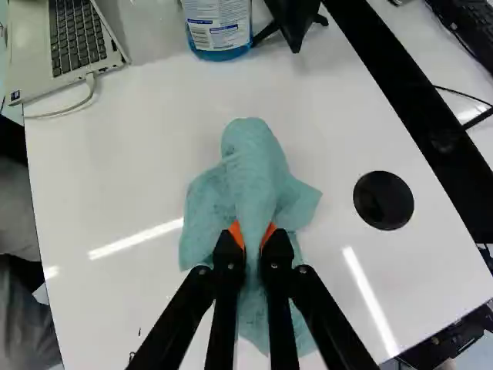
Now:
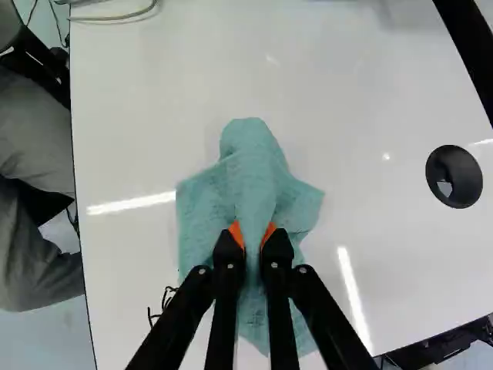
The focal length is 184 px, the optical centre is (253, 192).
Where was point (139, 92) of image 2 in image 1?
[88, 176]
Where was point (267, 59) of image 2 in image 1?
[197, 125]
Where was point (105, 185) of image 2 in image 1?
[66, 266]
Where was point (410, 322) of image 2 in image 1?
hidden
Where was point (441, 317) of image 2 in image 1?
[389, 340]
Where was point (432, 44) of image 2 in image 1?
[346, 78]
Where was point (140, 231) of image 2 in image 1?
[100, 304]
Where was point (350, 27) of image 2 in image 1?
[267, 80]
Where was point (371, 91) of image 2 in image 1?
[293, 136]
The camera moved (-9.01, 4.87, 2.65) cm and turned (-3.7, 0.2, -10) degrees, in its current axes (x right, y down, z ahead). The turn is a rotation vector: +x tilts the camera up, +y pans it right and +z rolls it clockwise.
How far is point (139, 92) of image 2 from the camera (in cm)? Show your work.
Same point in image 1: (88, 176)
Lens distortion: small
Without the rotation = (88, 176) rotated by (3.7, -0.2, 10) degrees = (91, 135)
Disparity in x = 91 - 139 = -48 px
Pixels from centre = 91 - 253 = -162 px
Depth = (focal length * move right - pixels from centre * move ahead) / disparity = (184 * (-9.01) - (-162) * 2.65) / (-48) = (-1657.84 - (-429.3)) / (-48) = -1228.54 / (-48) = 25.6 cm
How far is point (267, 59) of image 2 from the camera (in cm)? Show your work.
Same point in image 1: (197, 125)
Lens distortion: small
Without the rotation = (197, 125) rotated by (3.7, -0.2, 10) degrees = (209, 102)
Disparity in x = 209 - 267 = -58 px
Pixels from centre = 209 - 253 = -44 px
Depth = (focal length * move right - pixels from centre * move ahead) / disparity = (184 * (-9.01) - (-44) * 2.65) / (-58) = (-1657.84 - (-116.6)) / (-58) = -1541.24 / (-58) = 26.6 cm
